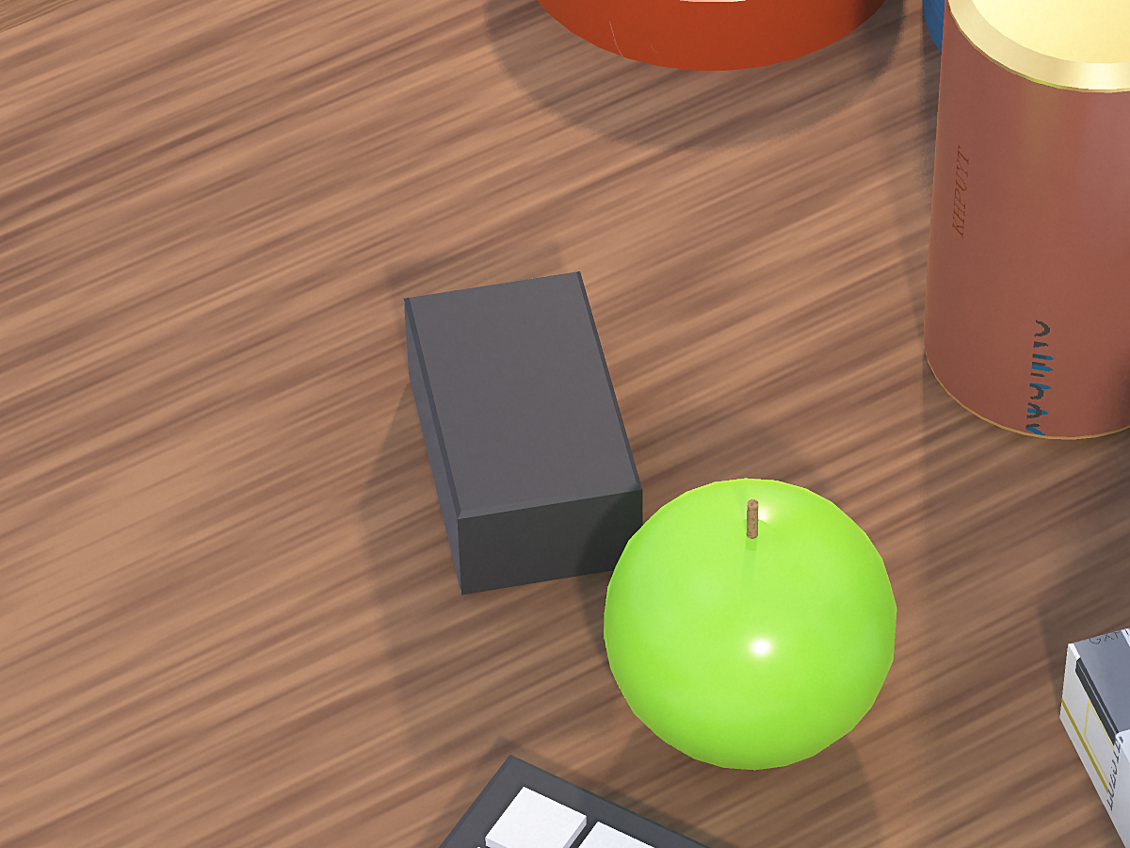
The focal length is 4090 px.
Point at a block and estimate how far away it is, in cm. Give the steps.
Pixel: (522, 432)
Edge pixels: (427, 453), (618, 408)
Apparent size = √((618 − 427)² + (453 − 408)²) = 196 px
Real size ≈ 4.7 cm
Depth = focal length × real size ÷ apparent size = 4090 × 4.7 ÷ 196 = 98.1 cm
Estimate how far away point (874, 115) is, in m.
1.070
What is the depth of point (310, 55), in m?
1.089
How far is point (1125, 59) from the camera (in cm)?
90.2
